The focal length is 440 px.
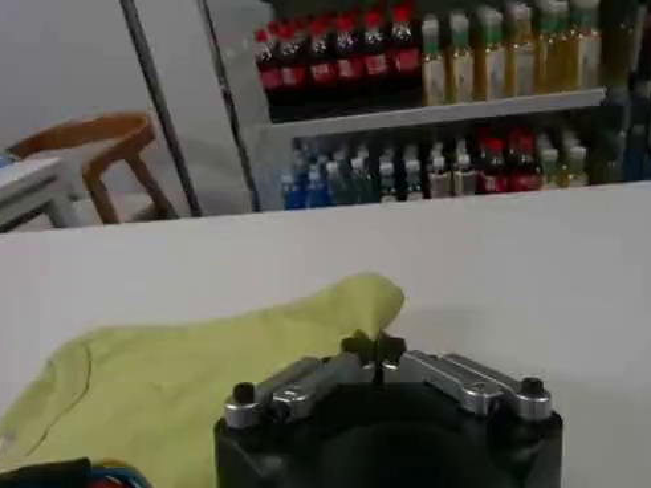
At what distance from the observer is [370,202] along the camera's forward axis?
1299 millimetres

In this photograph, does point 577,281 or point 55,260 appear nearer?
point 577,281

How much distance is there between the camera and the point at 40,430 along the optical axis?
0.290 metres

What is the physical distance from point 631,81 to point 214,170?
1.609 m

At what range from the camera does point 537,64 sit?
103.6cm

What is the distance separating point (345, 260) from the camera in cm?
40.0

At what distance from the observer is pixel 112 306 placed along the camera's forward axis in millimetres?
406

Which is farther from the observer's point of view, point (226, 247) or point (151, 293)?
point (226, 247)

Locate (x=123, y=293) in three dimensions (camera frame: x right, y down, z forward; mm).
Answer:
(-187, 47, 424)

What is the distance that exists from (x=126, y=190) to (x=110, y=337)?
197.4cm

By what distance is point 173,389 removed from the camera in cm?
29.5

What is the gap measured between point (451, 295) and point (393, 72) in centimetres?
93.1

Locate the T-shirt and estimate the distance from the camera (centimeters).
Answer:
[200, 378], 30.0 centimeters

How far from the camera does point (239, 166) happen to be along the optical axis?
1.978 metres

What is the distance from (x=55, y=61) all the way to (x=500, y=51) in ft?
6.028

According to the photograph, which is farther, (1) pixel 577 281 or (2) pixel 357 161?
(2) pixel 357 161

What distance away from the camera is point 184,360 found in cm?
32.0

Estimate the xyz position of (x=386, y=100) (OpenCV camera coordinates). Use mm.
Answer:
(164, -384, 1170)
